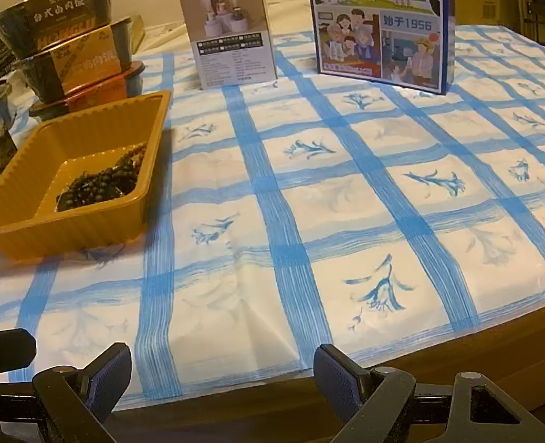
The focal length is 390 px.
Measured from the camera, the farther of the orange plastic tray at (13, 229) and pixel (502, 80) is pixel (502, 80).
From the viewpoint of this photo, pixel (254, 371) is two hundred fifty-one millimetres away.
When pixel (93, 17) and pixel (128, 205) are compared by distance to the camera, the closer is pixel (128, 205).
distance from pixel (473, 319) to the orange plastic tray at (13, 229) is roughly four hundred five millimetres
